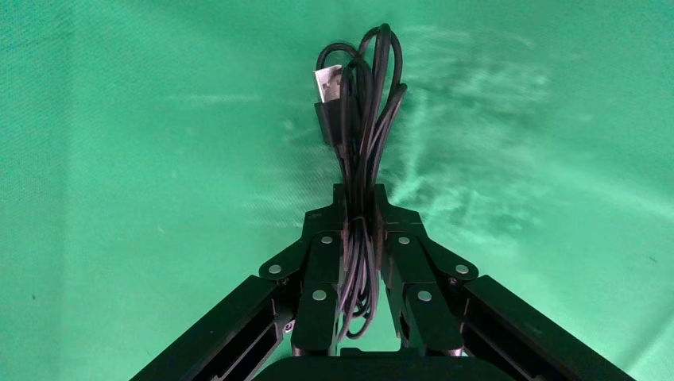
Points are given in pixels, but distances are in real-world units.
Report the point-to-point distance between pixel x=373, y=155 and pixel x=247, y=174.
About 6.4 cm

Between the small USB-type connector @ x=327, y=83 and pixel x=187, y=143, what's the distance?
About 7.1 cm

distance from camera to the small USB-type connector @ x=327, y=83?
About 14.9 cm

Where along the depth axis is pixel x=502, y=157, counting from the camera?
About 16.6 cm

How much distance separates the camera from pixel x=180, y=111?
About 15.6 cm

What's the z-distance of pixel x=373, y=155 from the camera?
About 14.2 cm

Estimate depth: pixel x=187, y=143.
About 16.1 cm

